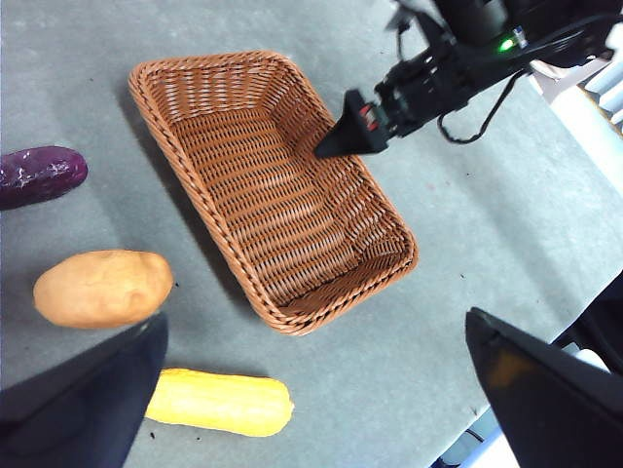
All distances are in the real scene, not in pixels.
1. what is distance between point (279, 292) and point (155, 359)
12.1in or so.
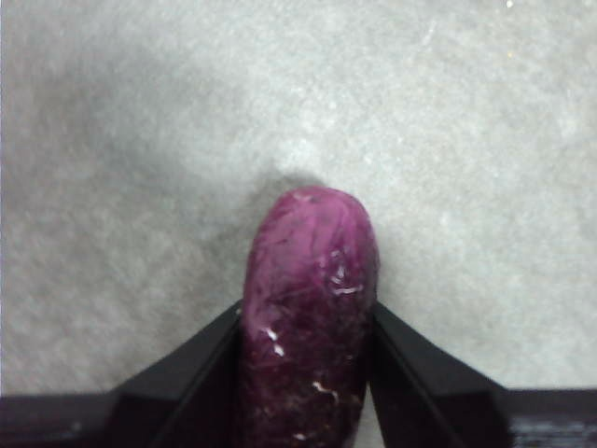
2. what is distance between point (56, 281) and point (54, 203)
1.1in or so.
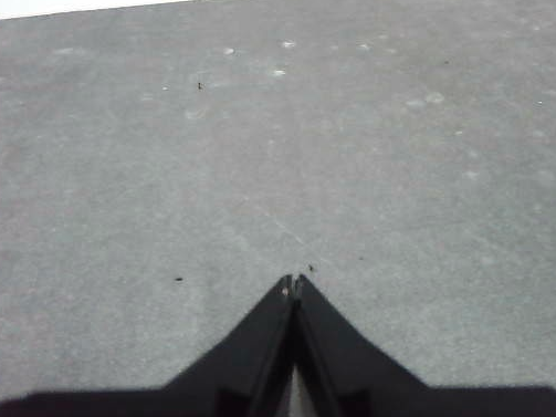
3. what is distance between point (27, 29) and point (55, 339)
20.7in or so.
